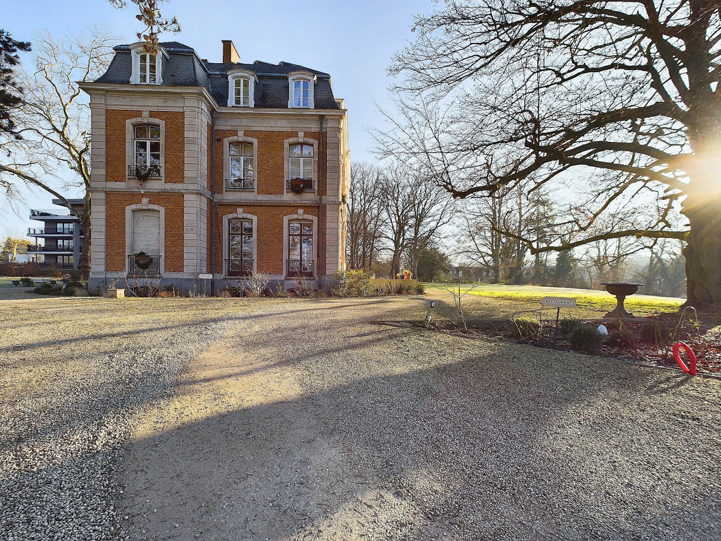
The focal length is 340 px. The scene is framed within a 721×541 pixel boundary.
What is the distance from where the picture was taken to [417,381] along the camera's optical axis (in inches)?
164

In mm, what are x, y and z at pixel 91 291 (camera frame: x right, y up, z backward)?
(-10542, -815, -13461)

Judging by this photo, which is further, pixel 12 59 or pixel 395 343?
pixel 12 59

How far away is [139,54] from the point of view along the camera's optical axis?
46.3ft

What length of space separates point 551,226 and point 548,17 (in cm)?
454

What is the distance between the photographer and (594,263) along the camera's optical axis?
945 centimetres

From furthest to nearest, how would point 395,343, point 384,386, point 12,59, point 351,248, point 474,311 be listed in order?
point 351,248 > point 12,59 > point 474,311 > point 395,343 > point 384,386

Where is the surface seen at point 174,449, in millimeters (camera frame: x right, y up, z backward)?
(-1423, -1366, -2625)

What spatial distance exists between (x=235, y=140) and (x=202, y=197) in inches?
126

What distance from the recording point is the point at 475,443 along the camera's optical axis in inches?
111

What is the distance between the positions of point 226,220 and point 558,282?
96.9 feet

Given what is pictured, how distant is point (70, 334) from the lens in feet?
19.1

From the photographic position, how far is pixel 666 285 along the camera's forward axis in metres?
29.1

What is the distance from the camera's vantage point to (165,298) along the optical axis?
11922 mm

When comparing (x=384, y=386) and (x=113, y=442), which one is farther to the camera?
(x=384, y=386)

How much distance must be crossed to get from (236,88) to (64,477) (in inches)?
683

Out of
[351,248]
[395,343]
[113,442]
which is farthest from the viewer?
[351,248]

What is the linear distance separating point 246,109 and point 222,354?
45.0 ft

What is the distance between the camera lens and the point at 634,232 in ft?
28.9

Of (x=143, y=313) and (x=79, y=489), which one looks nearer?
(x=79, y=489)

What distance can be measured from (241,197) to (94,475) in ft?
48.4

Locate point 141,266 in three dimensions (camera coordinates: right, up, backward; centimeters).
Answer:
(-891, 15, -1395)

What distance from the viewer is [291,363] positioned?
476 centimetres
